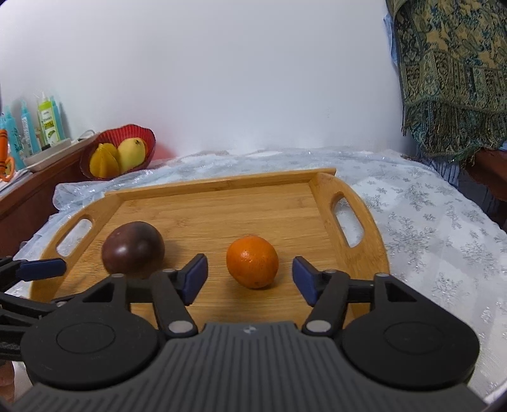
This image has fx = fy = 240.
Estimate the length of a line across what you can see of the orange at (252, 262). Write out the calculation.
Physical size ≈ 4.0 cm
Edge pixels: (226, 262), (279, 262)
Apparent size = 279 - 226 = 53 px
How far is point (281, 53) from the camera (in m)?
0.535
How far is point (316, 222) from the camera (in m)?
0.255
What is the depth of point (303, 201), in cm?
29.6
